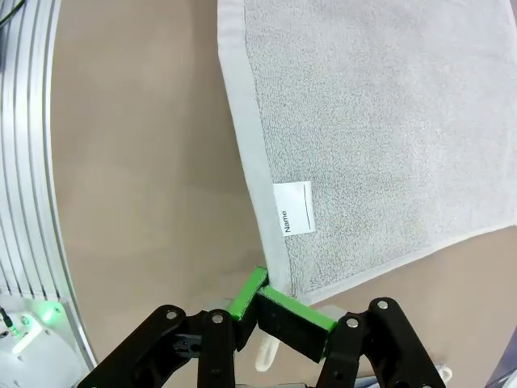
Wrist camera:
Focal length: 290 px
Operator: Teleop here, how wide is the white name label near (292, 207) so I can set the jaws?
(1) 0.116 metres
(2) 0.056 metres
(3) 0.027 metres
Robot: 3
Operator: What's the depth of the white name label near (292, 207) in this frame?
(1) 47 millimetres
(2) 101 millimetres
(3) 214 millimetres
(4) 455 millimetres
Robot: 3
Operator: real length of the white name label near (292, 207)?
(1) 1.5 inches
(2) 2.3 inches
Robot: 1
